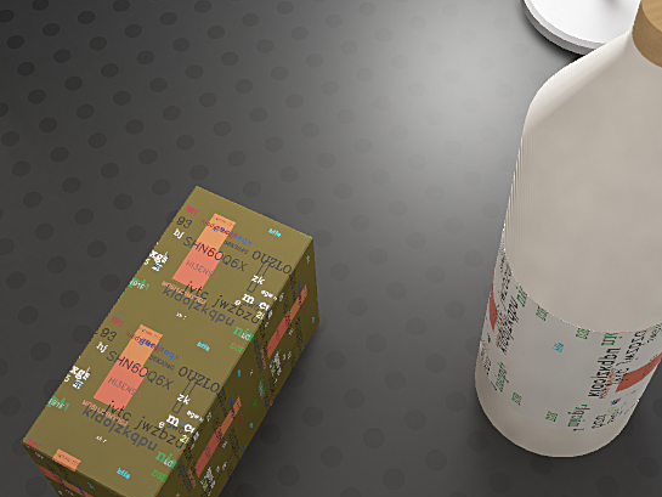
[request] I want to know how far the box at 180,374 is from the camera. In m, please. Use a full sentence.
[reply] The photo places the box at 180,374 at a depth of 0.549 metres.
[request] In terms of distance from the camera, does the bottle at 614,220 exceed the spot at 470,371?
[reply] Nope.
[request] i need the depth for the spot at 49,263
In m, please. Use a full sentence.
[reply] The photo places the spot at 49,263 at a depth of 0.694 metres.
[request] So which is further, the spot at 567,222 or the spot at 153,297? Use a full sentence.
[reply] Of the spot at 567,222 and the spot at 153,297, the one with the larger depth is the spot at 153,297.
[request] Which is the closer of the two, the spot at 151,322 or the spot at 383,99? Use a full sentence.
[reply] Between the spot at 151,322 and the spot at 383,99, the lens is nearest to the spot at 151,322.
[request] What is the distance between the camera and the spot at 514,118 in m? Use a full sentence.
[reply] The depth of the spot at 514,118 is 0.737 metres.
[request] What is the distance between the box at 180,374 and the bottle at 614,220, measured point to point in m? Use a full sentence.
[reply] The actual distance between the box at 180,374 and the bottle at 614,220 is close to 0.225 metres.
